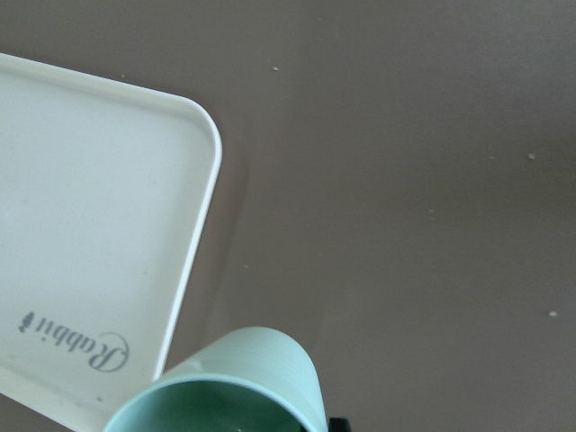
Can you tell me which is farther away, point <249, 211> or point <520, 261>? -> point <249, 211>
Can you tell me which is farther away, point <364, 183> or point <20, 65>? -> point <20, 65>
Say the depth of point <40, 73>. (Unit: centimetres) -> 29.6 cm
